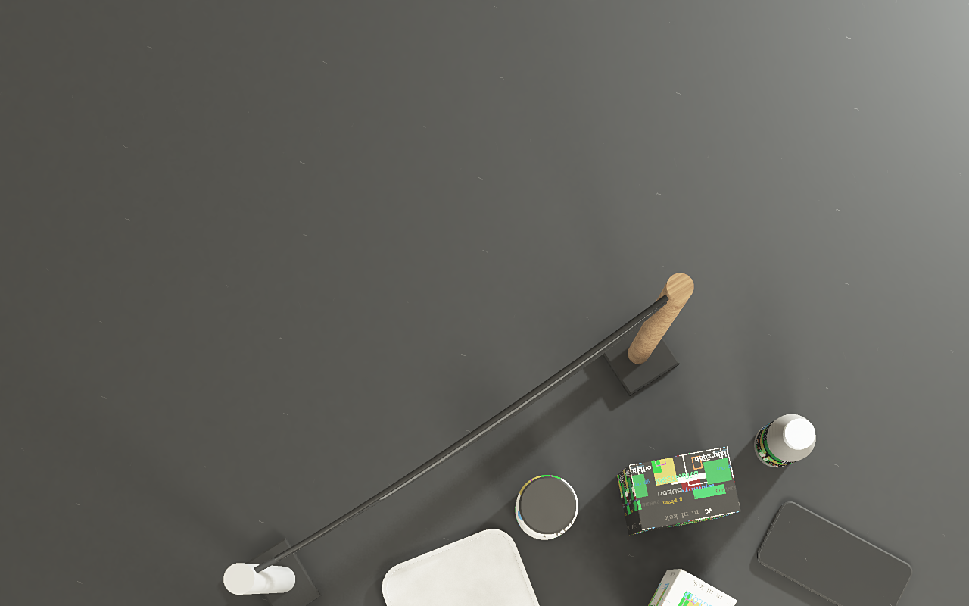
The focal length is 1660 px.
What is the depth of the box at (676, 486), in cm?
161.0
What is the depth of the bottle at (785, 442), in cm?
166.0
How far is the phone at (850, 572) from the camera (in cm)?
173.9
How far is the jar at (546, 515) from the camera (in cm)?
166.0
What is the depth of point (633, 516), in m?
1.680
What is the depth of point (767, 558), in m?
1.762
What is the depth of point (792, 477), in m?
1.784
